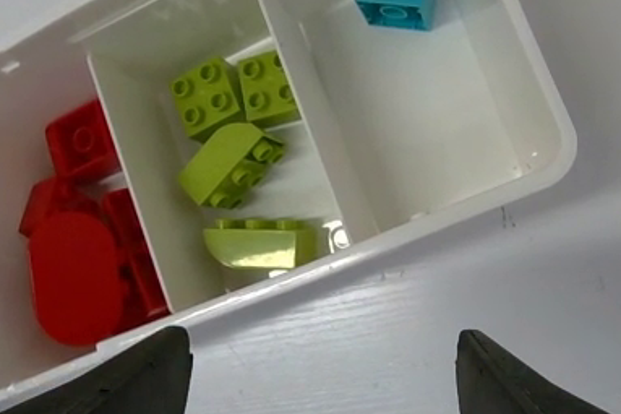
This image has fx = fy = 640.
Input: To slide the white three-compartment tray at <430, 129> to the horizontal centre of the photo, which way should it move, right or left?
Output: Left.
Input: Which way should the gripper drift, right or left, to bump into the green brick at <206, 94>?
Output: Left.
